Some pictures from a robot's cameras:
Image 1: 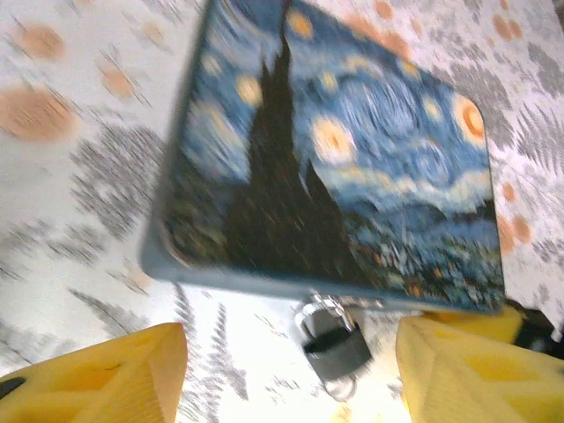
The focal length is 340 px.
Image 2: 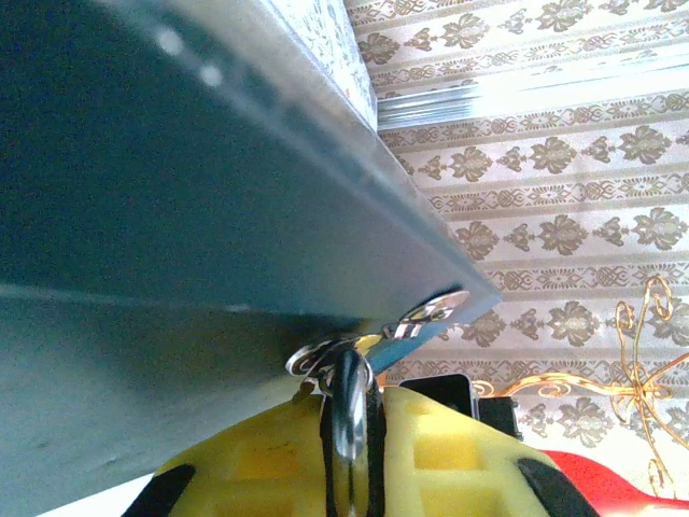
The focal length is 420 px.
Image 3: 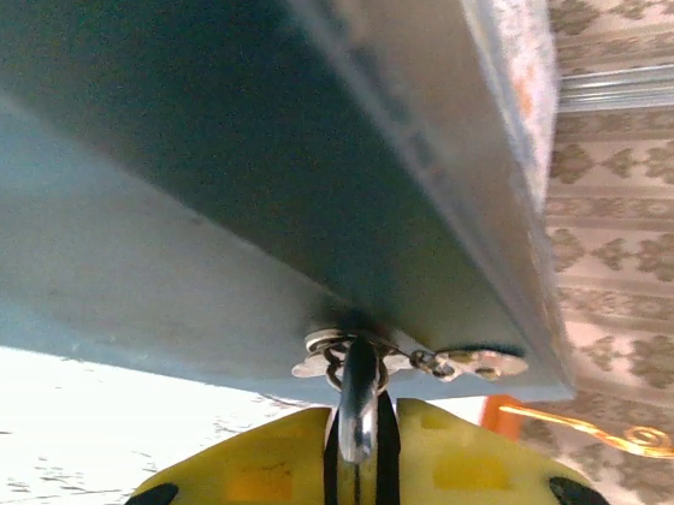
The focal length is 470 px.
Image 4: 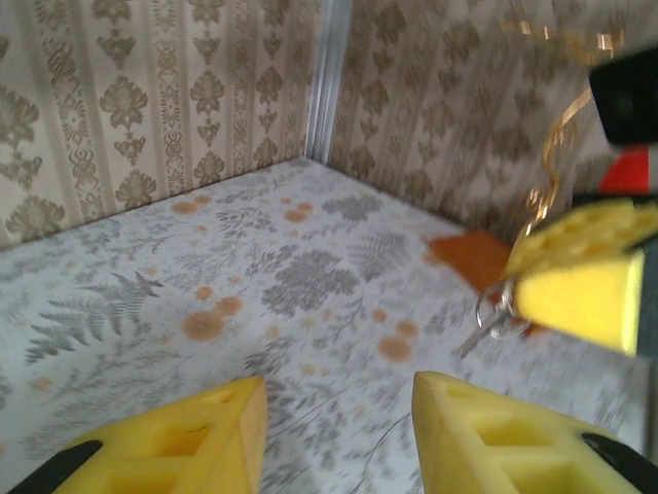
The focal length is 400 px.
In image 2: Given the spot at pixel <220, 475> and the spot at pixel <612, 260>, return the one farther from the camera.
the spot at pixel <612, 260>
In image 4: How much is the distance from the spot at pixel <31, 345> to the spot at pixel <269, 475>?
~27.4 cm
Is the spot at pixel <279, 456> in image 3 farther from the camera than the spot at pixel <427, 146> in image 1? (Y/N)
N
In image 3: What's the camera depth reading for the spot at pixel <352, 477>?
~6.7 cm
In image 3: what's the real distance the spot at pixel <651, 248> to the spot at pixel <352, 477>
~71.0 cm
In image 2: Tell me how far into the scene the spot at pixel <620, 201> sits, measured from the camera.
~65.9 cm
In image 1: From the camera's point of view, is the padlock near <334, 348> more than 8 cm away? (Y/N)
Y
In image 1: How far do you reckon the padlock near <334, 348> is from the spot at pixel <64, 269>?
~13.4 cm
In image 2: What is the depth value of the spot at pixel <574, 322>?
~63.4 cm
